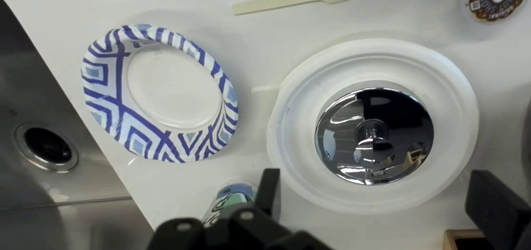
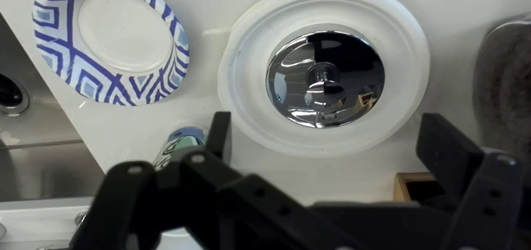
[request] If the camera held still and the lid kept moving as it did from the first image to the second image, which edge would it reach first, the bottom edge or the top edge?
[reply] the top edge
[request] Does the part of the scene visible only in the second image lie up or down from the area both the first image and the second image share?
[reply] down
